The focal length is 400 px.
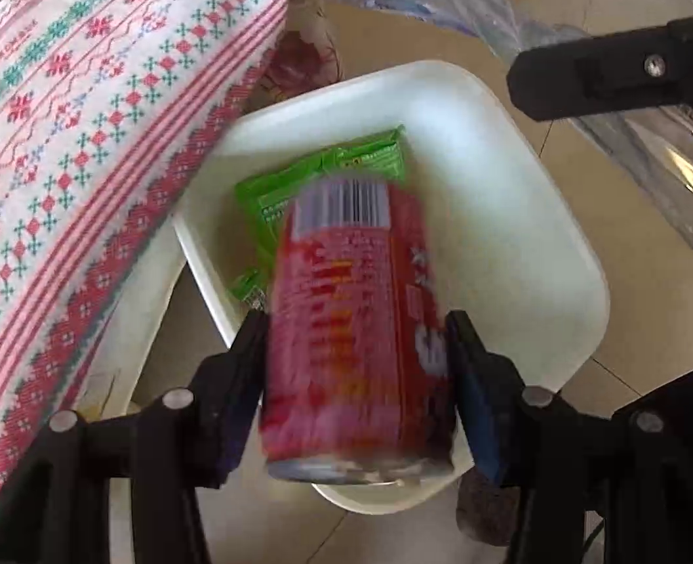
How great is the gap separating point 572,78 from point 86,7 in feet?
0.741

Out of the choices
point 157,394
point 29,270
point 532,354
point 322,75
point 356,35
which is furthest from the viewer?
point 356,35

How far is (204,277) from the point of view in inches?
7.21

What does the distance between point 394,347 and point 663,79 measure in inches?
3.47

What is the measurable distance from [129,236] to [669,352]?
0.828 meters

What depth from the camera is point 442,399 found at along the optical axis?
95mm

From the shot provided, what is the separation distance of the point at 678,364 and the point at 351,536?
25.89 inches

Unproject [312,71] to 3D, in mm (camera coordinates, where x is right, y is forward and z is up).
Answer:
(-31, 314, 180)

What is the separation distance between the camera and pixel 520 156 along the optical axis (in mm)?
245

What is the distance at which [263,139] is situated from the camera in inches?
8.57

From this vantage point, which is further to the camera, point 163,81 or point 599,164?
point 599,164

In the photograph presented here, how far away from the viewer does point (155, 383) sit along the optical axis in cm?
39.8

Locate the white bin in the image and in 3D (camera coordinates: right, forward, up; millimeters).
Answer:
(537, 226), at (136, 262, 36)

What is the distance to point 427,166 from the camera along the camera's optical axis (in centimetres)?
33.5

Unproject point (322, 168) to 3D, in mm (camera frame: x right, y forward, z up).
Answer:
(-17, 275, 79)

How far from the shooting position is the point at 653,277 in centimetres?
59.6

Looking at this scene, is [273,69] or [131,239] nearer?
[131,239]

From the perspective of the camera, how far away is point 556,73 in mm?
77

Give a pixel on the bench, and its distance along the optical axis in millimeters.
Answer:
[44,83], 133 millimeters
